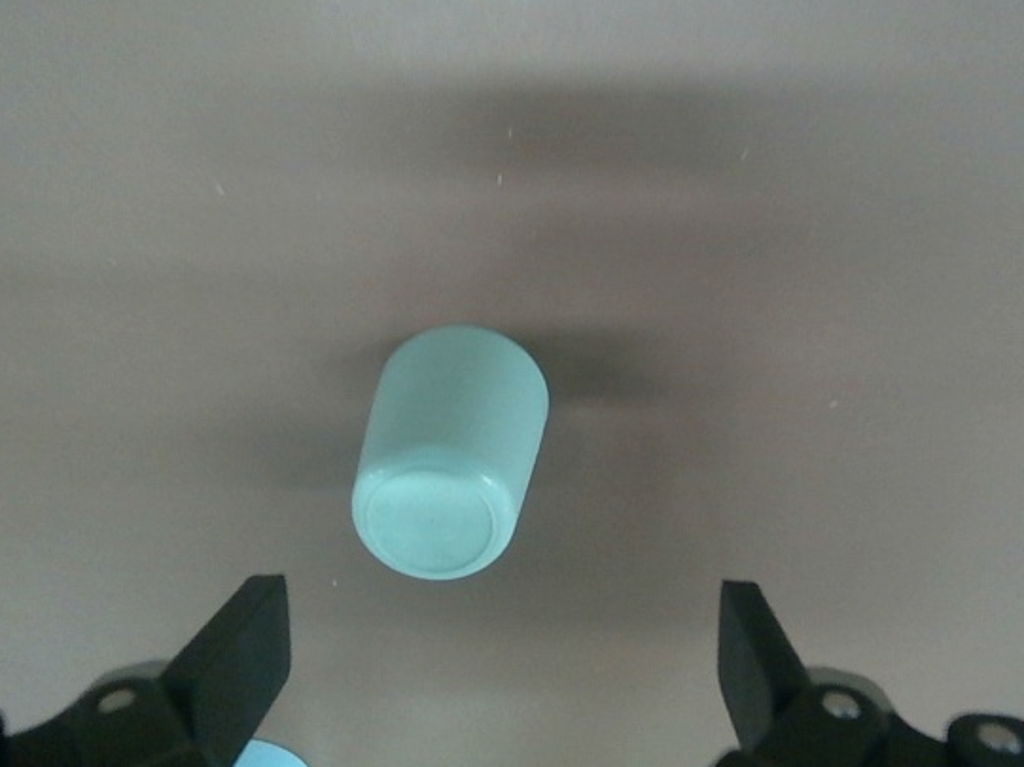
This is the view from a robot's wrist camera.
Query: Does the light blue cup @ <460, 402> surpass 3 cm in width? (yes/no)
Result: Yes
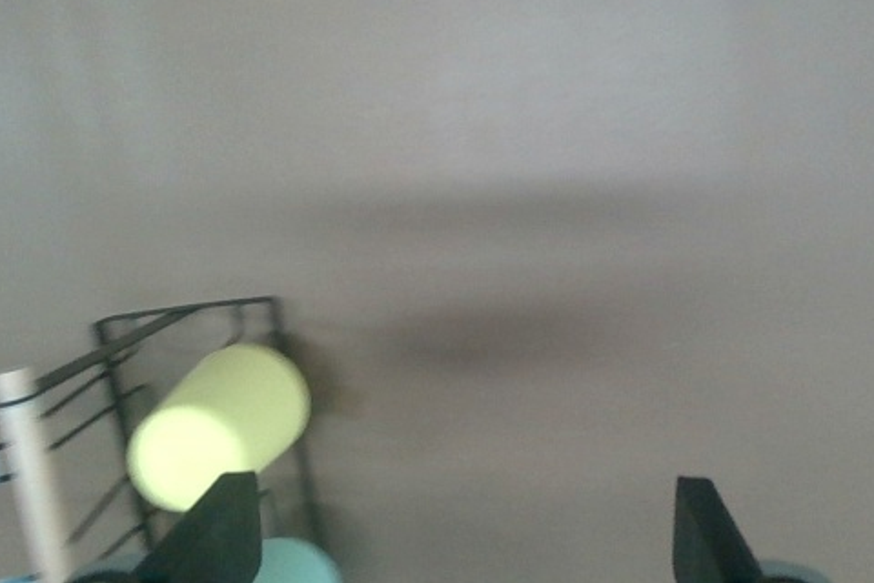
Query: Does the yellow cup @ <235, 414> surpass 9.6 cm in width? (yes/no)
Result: No
